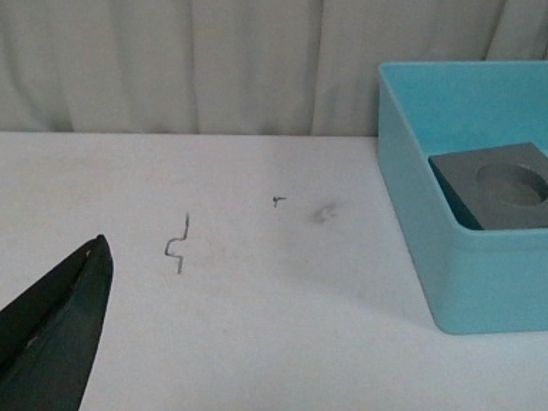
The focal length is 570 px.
Q1. up/down in my cam frame to face the blue box seen at (466, 265)
A1. down

Q2. how far from the gray cube seen at (510, 187) are the gripper tips right now
I need it in mm. Digits only.
A2. 362

Q3. how much further does the gripper need to advance to be level with the blue box seen at (466, 265)
I need it in mm. Digits only.
A3. 187

